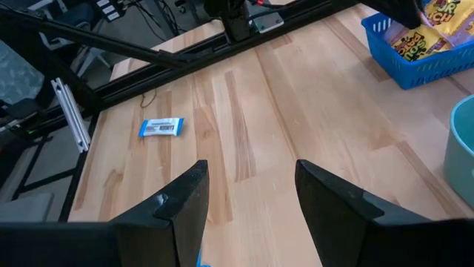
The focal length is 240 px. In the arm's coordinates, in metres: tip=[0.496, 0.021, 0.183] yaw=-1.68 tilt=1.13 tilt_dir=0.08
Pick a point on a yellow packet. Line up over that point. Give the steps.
Yellow packet: at (420, 41)
Spot straight below the gripper: below the image
Error right in the image ~ 0.175 m
Error up in the image ~ 0.206 m
Image right, in the arm's axes = (cos(yaw), sin(yaw)) = (cos(-1.68), sin(-1.68)) = (-0.109, -0.994)
Image up, in the arm's axes = (-sin(yaw), cos(yaw)) = (0.994, -0.109)
Move = error right * image right + error up * image up = 0.175 * (-0.109, -0.994) + 0.206 * (0.994, -0.109) = (0.186, -0.196) m
Target = tip + move = (0.496, 0.021) + (0.186, -0.196) = (0.682, -0.175) m
Distance to move = sqrt(0.186**2 + (-0.196)**2) = 0.270 m
Lined up to begin with (within 0.02 m)? 0.270 >= 0.02, so no
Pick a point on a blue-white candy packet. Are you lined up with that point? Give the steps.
Blue-white candy packet: at (160, 126)
Spot straight below the gripper: below the image
Error right in the image ~ -0.210 m
Error up in the image ~ 0.230 m
Image right, in the arm's axes = (cos(yaw), sin(yaw)) = (cos(-1.68), sin(-1.68)) = (-0.109, -0.994)
Image up, in the arm's axes = (-sin(yaw), cos(yaw)) = (0.994, -0.109)
Move = error right * image right + error up * image up = -0.210 * (-0.109, -0.994) + 0.230 * (0.994, -0.109) = (0.252, 0.184) m
Target = tip + move = (0.496, 0.021) + (0.252, 0.184) = (0.748, 0.205) m
Distance to move = sqrt(0.252**2 + 0.184**2) = 0.312 m
Lined up (within 0.02 m)? 0.312 >= 0.02, so no
